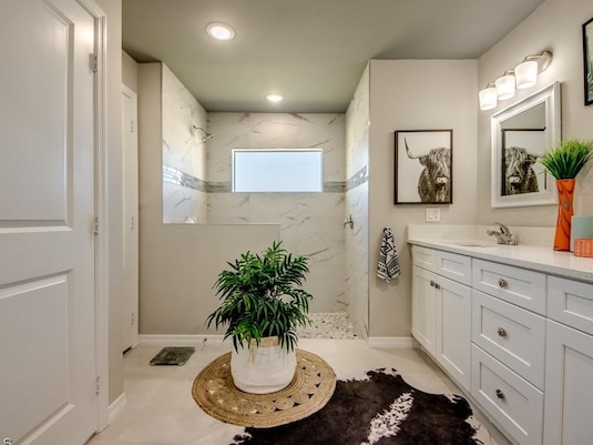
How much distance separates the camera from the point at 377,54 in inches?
88.0

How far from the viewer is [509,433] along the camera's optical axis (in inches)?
49.1

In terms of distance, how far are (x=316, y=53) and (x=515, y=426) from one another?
2630 mm

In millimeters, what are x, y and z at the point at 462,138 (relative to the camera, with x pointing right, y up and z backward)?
(1444, 737, -2326)

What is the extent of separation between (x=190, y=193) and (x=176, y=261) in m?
0.87

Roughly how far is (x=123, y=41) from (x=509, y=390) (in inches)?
129

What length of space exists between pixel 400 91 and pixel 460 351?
2045 mm

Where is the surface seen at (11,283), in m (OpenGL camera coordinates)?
(-1.03, -0.22, -0.93)

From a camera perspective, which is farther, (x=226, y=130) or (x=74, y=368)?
(x=226, y=130)

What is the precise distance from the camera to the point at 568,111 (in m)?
1.60

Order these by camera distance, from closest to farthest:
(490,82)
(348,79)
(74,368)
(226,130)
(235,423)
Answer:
(74,368) < (235,423) < (490,82) < (348,79) < (226,130)

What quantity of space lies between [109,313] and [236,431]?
91 centimetres

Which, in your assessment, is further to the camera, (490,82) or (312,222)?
(312,222)

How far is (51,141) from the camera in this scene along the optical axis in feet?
3.48

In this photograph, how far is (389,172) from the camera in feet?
7.70

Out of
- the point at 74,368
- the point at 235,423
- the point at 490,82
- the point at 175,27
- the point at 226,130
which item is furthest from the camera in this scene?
the point at 226,130

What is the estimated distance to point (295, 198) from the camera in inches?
137

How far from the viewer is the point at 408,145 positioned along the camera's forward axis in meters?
2.31

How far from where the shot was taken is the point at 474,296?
148 cm

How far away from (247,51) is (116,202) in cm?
157

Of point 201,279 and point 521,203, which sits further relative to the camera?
point 201,279

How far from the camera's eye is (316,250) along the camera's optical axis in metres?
3.48

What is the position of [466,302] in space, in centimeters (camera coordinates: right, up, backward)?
(98, -46, -156)
